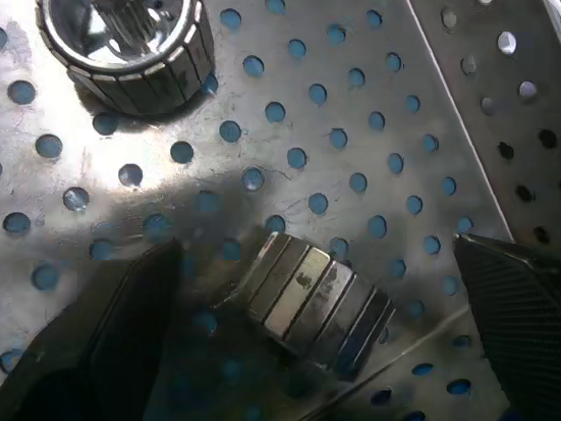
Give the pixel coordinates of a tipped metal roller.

(317, 301)

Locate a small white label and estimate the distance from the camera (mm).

no small white label in view

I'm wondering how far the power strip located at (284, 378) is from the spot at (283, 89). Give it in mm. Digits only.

no power strip in view

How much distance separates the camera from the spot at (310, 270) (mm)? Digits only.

100

